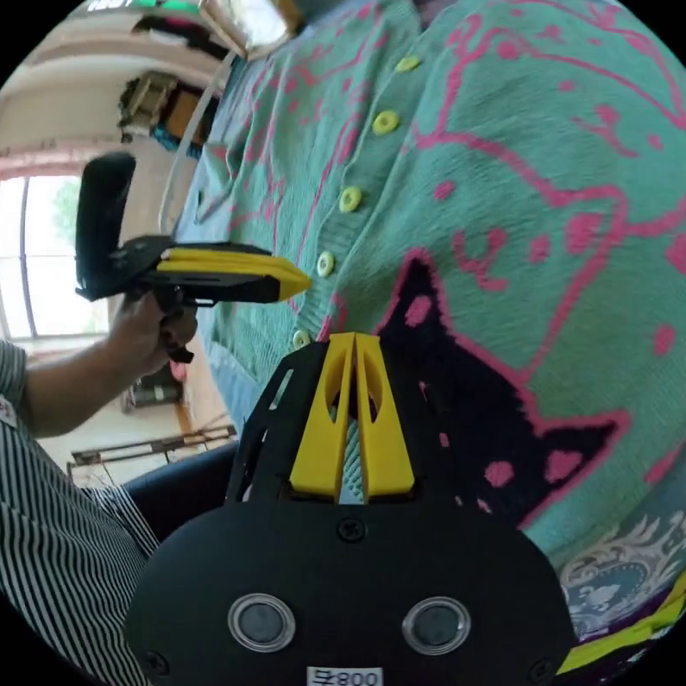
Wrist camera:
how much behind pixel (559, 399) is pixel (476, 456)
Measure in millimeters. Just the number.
51

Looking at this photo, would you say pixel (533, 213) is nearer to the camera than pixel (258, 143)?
yes

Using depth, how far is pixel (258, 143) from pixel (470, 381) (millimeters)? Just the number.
594

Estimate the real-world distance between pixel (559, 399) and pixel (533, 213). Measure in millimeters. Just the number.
159

